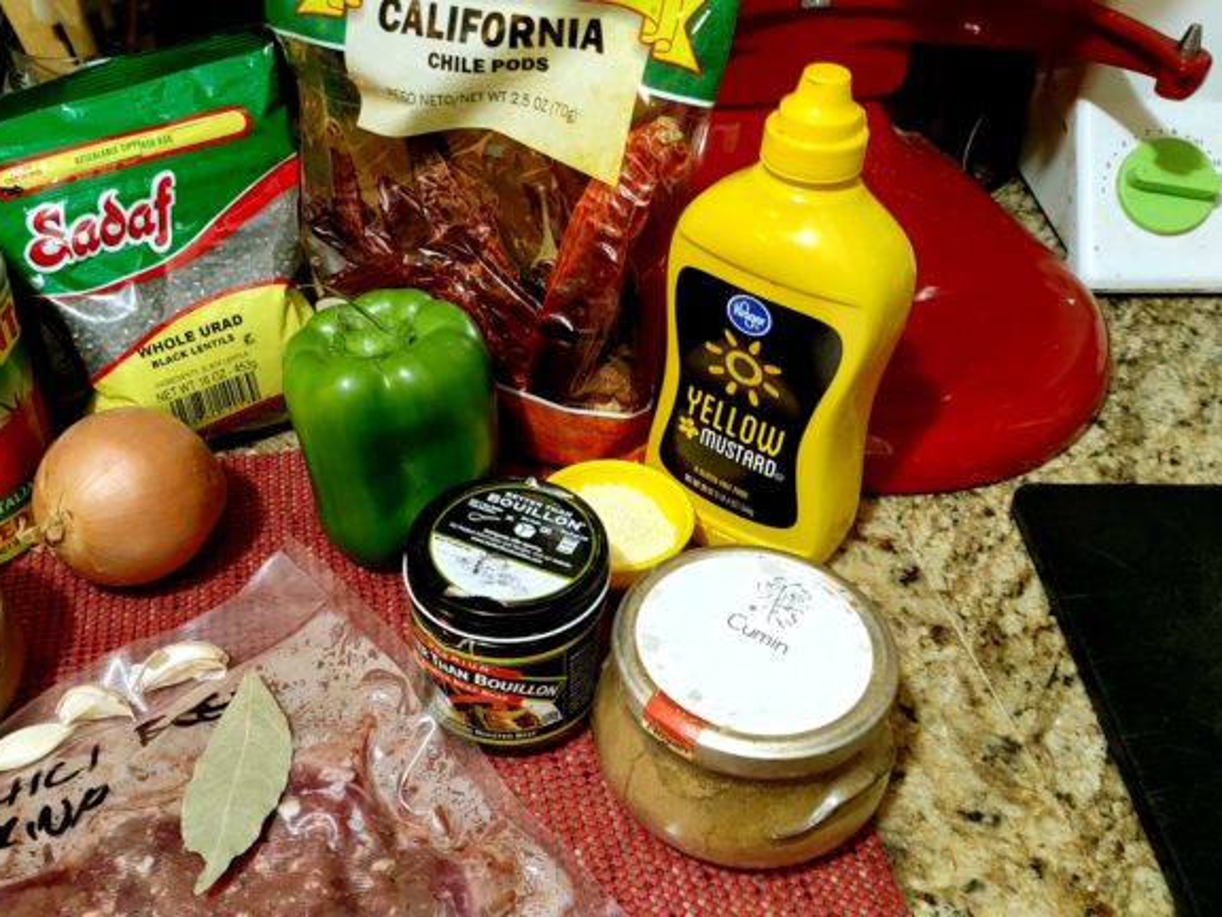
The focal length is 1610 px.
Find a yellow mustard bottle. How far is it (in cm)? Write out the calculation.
Pixel: (781, 332)
Endpoints: (752, 540), (819, 64)
Apparent size = √((819 - 752)² + (540 - 64)²) = 481 px
Actual size ≈ 17.8 cm
Distance = focal length × actual size / apparent size = 1610 × 17.8 / 481 = 59.6 cm
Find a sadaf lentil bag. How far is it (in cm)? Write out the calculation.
Pixel: (149, 219)
Endpoints: (64, 79), (272, 419)
Apparent size = √((272 - 64)² + (419 - 79)²) = 399 px
Actual size ≈ 16.6 cm
Distance = focal length × actual size / apparent size = 1610 × 16.6 / 399 = 67.0 cm
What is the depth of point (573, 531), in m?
0.58
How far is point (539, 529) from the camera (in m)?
0.58
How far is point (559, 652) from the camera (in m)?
0.56
